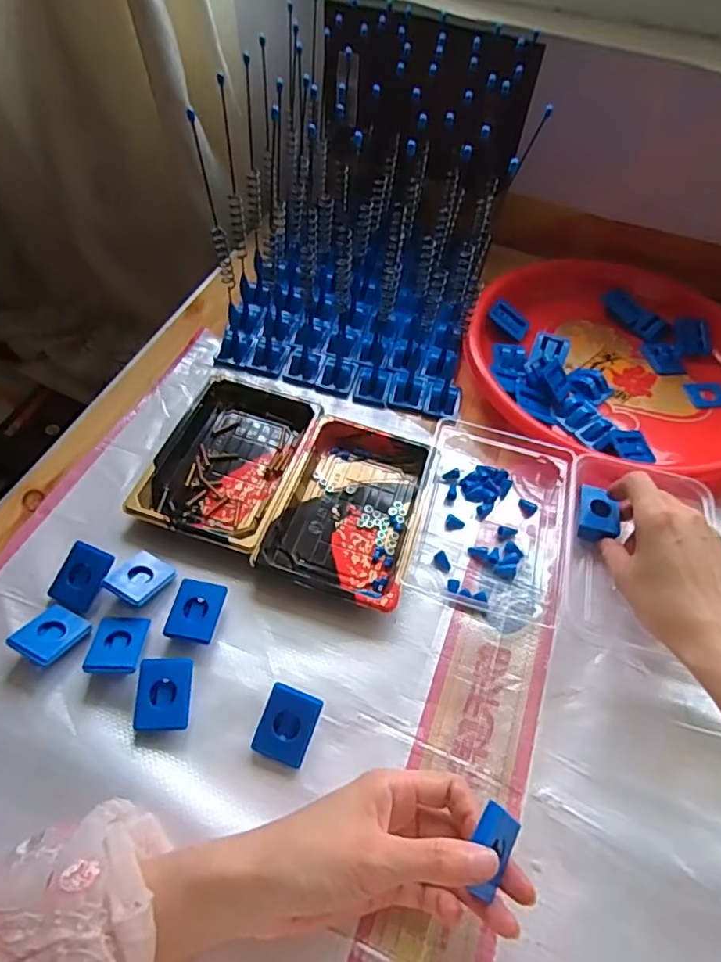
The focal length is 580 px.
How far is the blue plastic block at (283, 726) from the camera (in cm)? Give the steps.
Edges: (301, 691), (273, 761)
Physical size ≈ 4.8 cm
Size in pixels = √((301 − 273)² + (761 − 691)²) = 75 px
Distance = focal length × physical size / size in pixels = 580 × 4.8 / 75 = 37.1 cm
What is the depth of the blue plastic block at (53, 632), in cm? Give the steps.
Edges: (22, 656), (75, 613)
Physical size ≈ 4.5 cm
Size in pixels = √((75 − 22)² + (656 − 613)²) = 68 px
Distance = focal length × physical size / size in pixels = 580 × 4.5 / 68 = 38.4 cm
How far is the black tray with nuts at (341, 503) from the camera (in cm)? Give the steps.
Edges: (383, 432), (321, 590)
Physical size ≈ 13.6 cm
Size in pixels = √((383 − 321)² + (590 − 432)²) = 170 px
Distance = focal length × physical size / size in pixels = 580 × 13.6 / 170 = 46.4 cm
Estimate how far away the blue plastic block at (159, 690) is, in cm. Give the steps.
Edges: (162, 658), (162, 732)
Physical size ≈ 4.8 cm
Size in pixels = 732 − 658 = 74 px
Distance = focal length × physical size / size in pixels = 580 × 4.8 / 74 = 37.6 cm
